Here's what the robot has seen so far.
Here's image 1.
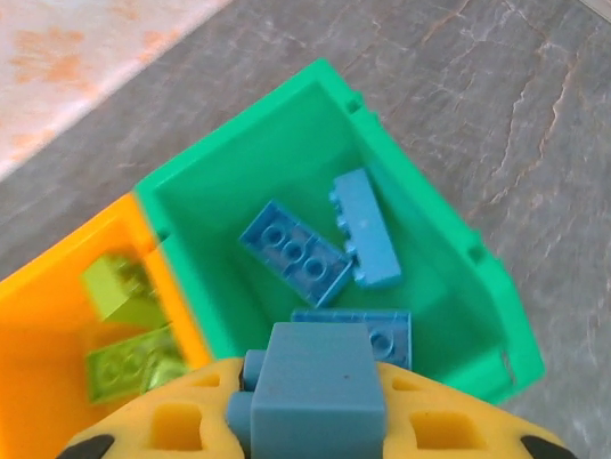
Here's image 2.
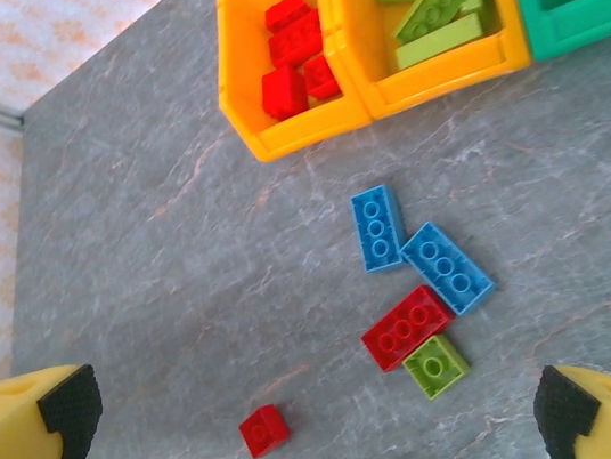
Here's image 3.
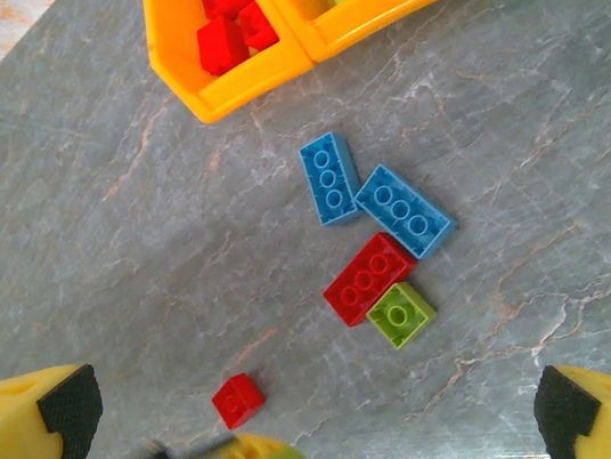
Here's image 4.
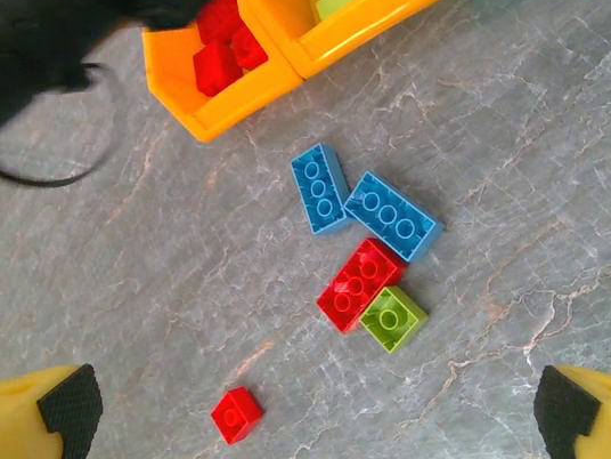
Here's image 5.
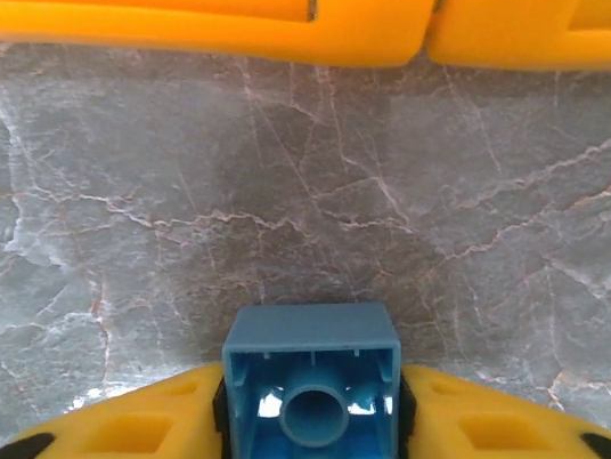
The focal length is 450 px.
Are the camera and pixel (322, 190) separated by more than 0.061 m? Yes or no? Yes
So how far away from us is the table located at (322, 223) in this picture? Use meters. It's about 0.099 m away.
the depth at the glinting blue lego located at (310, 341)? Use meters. Somewhere near 0.082 m.
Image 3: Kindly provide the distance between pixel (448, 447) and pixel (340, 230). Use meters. It comes to 0.167 m.
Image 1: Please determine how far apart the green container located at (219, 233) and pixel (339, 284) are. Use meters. Close to 0.087 m.
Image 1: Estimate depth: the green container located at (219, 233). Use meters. About 0.287 m from the camera.
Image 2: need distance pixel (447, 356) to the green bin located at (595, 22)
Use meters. My estimate is 0.235 m.
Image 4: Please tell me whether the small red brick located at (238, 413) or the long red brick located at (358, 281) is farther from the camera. That would be the small red brick.
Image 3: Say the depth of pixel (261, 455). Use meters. The depth is 0.255 m.
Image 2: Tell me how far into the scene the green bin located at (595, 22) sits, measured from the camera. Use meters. 0.265 m, roughly.
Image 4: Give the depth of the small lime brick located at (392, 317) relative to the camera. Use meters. It's about 0.306 m away.
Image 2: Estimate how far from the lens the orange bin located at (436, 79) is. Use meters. Roughly 0.320 m from the viewpoint.
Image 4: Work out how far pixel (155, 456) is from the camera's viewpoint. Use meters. It's 0.461 m away.
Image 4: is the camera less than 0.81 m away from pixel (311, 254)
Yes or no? Yes
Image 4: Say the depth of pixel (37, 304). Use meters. Pixel (37, 304) sits about 0.636 m away.
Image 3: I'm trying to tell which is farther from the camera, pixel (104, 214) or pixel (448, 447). The farther one is pixel (104, 214).
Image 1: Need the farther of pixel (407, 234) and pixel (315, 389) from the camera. Looks like pixel (407, 234).
